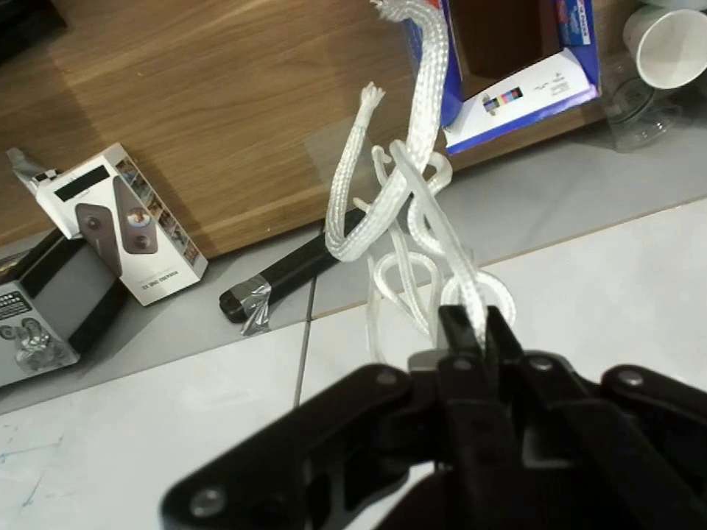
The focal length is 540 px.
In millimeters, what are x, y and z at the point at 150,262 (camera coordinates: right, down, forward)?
(-316, -4, 856)

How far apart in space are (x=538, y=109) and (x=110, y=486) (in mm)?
595

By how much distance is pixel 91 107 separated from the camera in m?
0.796

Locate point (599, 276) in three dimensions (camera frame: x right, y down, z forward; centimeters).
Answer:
(25.7, 1.2, 55.4)

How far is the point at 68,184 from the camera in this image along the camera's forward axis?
0.791 meters

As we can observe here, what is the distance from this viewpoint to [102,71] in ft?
2.523

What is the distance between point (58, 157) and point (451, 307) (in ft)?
2.761

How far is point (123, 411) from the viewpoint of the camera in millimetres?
676

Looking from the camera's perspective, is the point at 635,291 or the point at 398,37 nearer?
the point at 635,291

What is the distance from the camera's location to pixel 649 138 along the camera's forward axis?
2.406 ft

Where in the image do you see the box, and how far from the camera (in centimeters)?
[537, 103], 55.8 centimeters

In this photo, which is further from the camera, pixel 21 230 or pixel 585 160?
pixel 21 230

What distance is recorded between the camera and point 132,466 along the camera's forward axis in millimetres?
585

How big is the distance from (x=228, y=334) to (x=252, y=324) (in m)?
0.037

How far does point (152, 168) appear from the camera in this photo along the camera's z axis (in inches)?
33.11

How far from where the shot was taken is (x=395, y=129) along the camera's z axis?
2.617ft

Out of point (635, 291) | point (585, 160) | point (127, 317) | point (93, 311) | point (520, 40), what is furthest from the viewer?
point (127, 317)

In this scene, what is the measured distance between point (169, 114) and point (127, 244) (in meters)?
0.208
